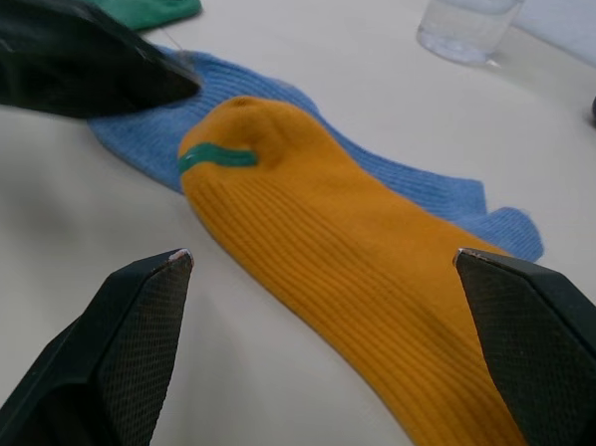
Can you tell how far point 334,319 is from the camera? Looks like 12.9 cm.
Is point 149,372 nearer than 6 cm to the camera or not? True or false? False
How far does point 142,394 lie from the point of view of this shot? The depth is 7.0 cm.
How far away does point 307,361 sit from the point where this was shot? Maybe 11.8 cm.
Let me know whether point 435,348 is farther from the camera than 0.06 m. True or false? True
